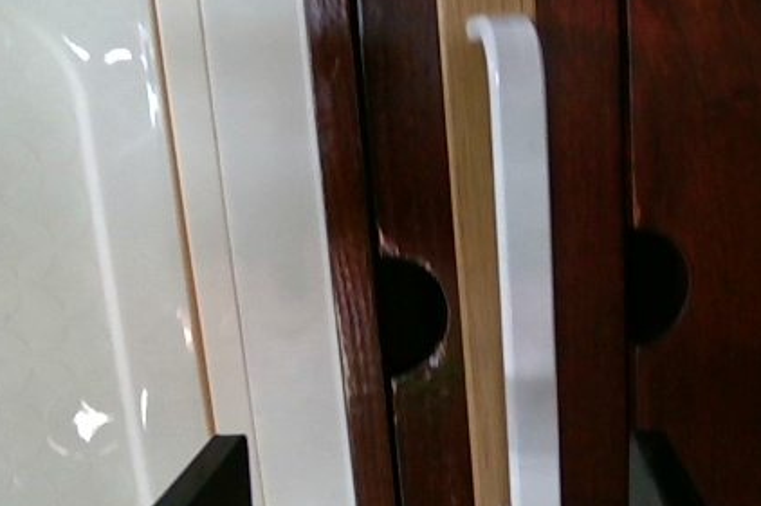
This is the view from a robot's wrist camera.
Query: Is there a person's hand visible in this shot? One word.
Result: No
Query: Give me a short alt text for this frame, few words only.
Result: Dark wooden drawers beside glossy white surface
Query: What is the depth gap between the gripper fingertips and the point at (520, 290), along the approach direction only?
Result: around 2.8 cm
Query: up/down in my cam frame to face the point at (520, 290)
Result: up
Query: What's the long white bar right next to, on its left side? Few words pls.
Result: A light wood strip
